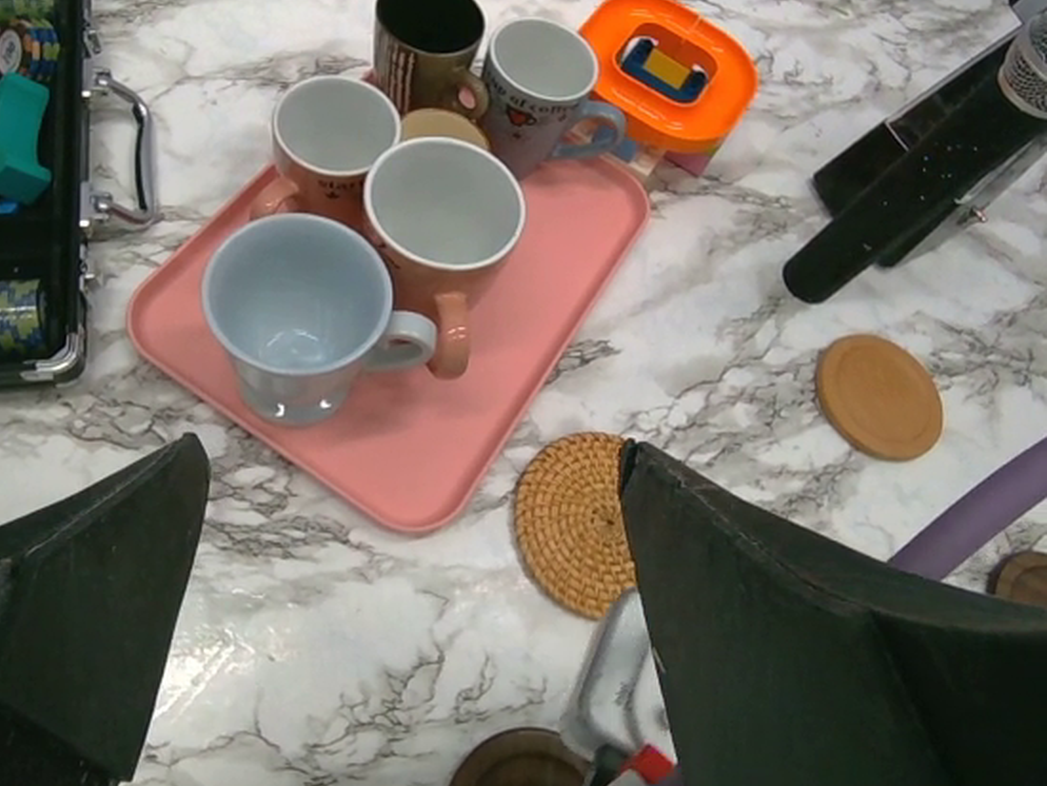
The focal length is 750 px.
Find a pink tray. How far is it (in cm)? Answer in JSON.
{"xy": [406, 451], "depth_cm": 42.0}
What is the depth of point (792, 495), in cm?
45.6
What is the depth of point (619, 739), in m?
0.169
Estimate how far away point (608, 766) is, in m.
0.170
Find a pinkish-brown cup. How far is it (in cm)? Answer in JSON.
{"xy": [444, 204], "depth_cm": 40.1}
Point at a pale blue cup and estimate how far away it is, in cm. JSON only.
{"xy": [541, 67], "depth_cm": 46.8}
